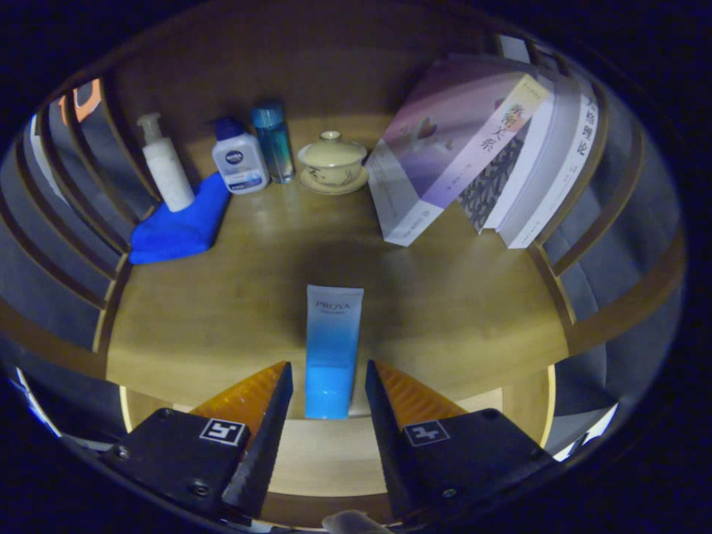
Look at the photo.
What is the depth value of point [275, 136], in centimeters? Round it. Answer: Maybe 25 centimeters.
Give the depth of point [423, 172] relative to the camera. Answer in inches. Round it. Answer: Looks like 7 inches.
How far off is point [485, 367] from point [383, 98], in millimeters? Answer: Roughly 365 millimeters.
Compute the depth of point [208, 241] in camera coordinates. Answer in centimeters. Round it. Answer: About 24 centimeters from the camera.
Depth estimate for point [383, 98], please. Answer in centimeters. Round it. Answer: Point [383, 98] sits about 23 centimeters away.
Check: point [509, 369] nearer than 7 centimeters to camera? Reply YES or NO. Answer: NO
